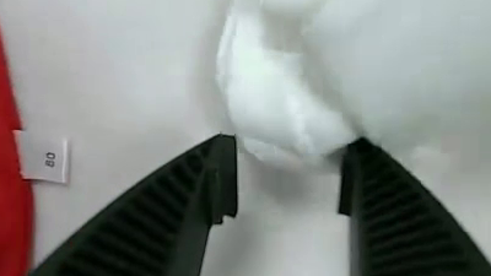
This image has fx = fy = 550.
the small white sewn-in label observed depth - 0.171 m.
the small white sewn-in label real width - 0.016 m.
